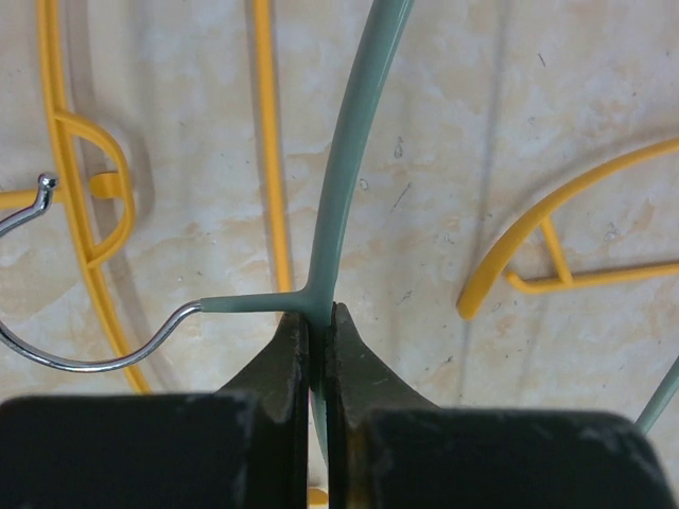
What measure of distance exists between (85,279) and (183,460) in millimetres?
186

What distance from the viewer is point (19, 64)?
7.00 inches

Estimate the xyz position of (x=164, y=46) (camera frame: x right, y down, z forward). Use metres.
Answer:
(-0.075, -0.089, 0.191)

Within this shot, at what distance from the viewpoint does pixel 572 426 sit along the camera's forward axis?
0.107 ft

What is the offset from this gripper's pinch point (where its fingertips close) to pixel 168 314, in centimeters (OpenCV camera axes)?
(-7.9, 1.0, 7.4)

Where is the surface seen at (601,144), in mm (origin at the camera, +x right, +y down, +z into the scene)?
(151, -64, 270)

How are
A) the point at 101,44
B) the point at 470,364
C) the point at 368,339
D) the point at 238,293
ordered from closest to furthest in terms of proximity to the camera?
the point at 101,44 → the point at 238,293 → the point at 368,339 → the point at 470,364

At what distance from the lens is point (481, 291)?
0.849 feet

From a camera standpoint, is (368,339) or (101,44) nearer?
(101,44)

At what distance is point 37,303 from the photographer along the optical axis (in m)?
0.204

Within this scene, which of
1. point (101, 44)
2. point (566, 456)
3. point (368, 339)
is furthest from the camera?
point (368, 339)

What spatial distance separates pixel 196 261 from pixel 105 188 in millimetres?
52

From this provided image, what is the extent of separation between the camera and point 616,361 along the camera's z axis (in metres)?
0.323

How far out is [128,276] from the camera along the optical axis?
0.212m

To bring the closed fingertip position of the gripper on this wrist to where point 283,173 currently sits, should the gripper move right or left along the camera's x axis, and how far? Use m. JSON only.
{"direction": "left", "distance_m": 0.021}

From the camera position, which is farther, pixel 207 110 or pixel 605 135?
pixel 605 135

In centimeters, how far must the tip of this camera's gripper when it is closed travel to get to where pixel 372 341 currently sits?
11.9

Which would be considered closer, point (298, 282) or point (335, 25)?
point (335, 25)

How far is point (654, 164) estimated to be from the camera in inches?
11.22

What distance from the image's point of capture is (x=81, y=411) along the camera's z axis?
0.032 meters

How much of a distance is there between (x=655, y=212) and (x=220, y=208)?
26.9 centimetres

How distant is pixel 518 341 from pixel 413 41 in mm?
189

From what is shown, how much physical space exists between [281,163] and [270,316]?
7.9 cm

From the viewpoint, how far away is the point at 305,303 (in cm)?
13.0

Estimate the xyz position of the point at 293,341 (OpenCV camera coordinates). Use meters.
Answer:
(-0.011, 0.020, 0.106)

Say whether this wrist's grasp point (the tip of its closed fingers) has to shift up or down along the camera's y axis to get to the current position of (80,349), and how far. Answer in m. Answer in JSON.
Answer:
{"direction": "down", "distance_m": 0.026}

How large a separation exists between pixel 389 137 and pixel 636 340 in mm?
234
